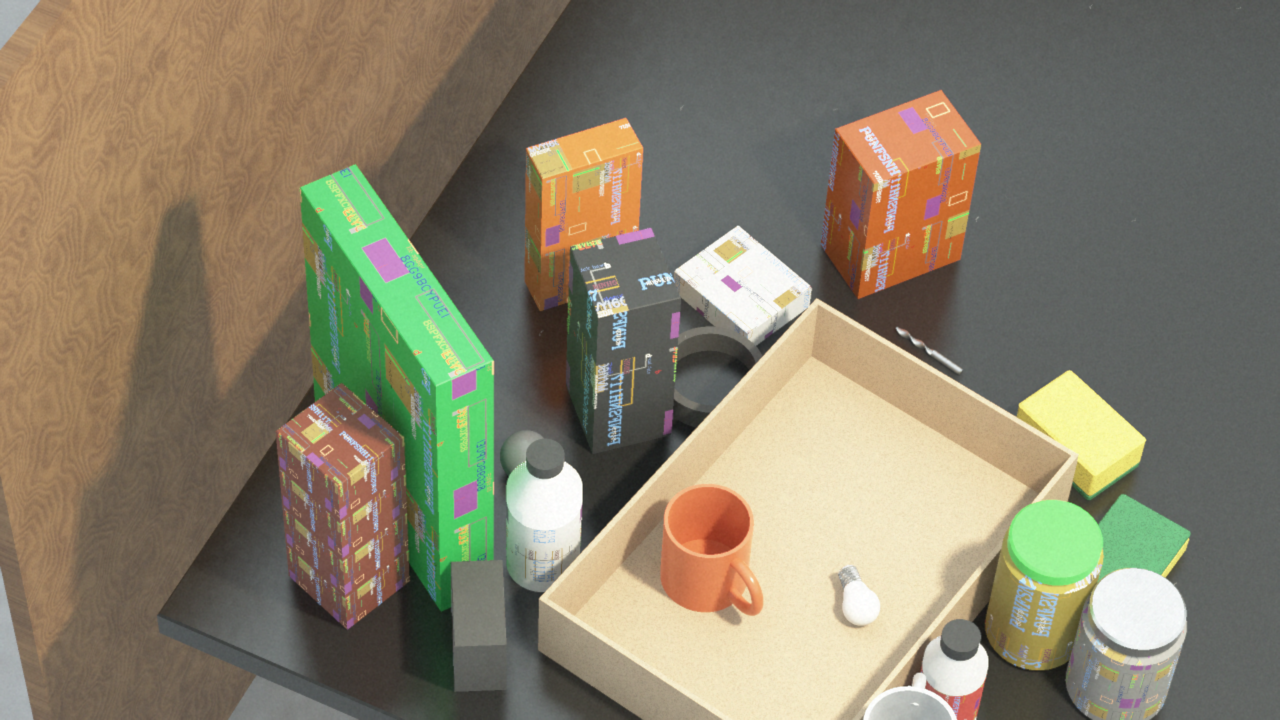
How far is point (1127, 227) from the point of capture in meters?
2.914

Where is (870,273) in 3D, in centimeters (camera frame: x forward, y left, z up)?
(283.2, -19.9, 7.5)

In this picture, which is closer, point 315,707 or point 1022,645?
point 1022,645

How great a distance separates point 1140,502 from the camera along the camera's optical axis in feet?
8.974

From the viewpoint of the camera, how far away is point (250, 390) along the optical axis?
9.870ft

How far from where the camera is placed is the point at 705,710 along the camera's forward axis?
2.516 m

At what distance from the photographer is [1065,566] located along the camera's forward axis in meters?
2.528

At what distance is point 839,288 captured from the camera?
9.387ft

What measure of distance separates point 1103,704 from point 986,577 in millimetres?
137

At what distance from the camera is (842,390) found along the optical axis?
2791 millimetres

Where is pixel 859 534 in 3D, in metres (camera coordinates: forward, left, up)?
(2.702, -0.180, -0.143)

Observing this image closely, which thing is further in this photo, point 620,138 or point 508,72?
point 508,72

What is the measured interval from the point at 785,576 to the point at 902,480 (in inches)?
5.51

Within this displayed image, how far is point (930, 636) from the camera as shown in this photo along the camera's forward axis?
2.565 m

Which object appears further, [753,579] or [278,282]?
[278,282]

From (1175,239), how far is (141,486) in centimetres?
93.2

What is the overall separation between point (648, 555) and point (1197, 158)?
0.666 metres

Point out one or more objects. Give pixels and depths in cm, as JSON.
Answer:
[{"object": "mug", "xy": [709, 551], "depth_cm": 268.2}]
